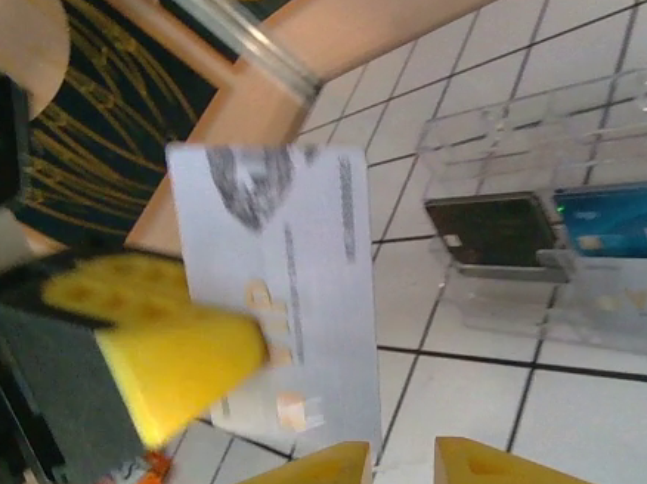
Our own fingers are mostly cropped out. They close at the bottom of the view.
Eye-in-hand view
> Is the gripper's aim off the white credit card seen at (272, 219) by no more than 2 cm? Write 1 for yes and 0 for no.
0
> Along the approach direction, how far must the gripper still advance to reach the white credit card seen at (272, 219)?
It's 2.6 in.
